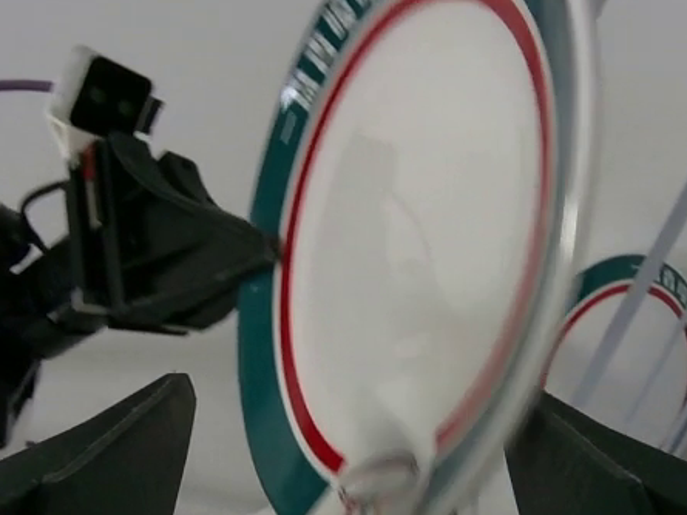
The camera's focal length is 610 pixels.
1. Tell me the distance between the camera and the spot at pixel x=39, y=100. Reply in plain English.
The camera is separated from the spot at pixel x=39, y=100 by 73.8cm.
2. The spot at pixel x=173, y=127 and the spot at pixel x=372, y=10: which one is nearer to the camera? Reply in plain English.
Measured from the camera, the closer of the spot at pixel x=173, y=127 and the spot at pixel x=372, y=10 is the spot at pixel x=372, y=10.
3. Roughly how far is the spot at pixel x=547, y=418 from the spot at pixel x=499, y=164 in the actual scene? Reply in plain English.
The vector from the spot at pixel x=547, y=418 to the spot at pixel x=499, y=164 has a length of 6.4cm.
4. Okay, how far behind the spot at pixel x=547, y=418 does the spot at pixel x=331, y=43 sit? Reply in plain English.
The spot at pixel x=331, y=43 sits deeper in the scene than the spot at pixel x=547, y=418, by 13.1cm.
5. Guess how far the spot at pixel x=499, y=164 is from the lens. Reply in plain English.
In this image, the depth of the spot at pixel x=499, y=164 is roughly 14.8cm.
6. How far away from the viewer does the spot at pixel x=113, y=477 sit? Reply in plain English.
The distance from the camera to the spot at pixel x=113, y=477 is 9.7cm.
